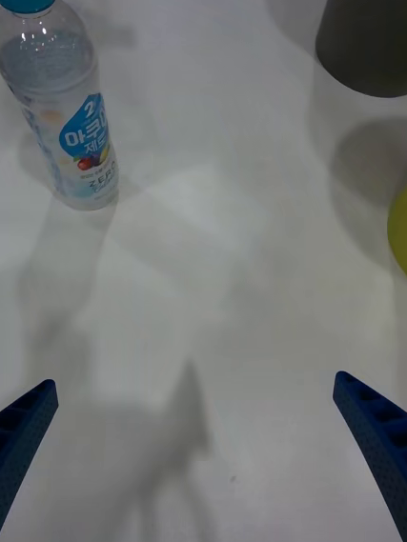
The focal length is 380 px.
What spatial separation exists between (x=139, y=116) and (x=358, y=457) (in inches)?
16.01

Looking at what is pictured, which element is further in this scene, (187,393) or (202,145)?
(202,145)

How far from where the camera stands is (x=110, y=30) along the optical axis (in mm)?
473

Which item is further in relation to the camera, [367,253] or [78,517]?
[367,253]

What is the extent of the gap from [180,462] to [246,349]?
10.9 cm

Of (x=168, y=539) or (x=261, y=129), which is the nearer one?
(x=168, y=539)

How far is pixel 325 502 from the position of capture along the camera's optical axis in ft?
0.975

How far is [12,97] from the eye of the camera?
0.415 m

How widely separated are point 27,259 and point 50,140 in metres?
0.122

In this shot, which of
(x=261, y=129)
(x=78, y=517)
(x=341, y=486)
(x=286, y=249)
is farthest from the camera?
(x=261, y=129)

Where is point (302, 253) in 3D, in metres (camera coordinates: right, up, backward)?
(0.100, 0.017, -0.384)

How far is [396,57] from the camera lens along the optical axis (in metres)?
0.436

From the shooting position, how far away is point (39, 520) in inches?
10.45

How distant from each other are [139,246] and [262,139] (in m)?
0.196

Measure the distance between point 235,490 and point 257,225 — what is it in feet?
0.800

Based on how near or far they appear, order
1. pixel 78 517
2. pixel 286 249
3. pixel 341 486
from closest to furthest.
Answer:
pixel 78 517 < pixel 341 486 < pixel 286 249

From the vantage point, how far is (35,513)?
26.7 cm

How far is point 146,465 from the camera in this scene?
11.36 inches

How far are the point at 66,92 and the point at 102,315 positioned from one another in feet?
0.591

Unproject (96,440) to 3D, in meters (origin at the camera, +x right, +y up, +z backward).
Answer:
(-0.085, -0.135, -0.291)

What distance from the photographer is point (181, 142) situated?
41.8cm

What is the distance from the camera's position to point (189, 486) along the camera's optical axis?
0.287 m

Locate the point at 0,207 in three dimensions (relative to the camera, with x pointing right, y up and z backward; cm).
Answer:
(-19.9, 6.3, -36.1)
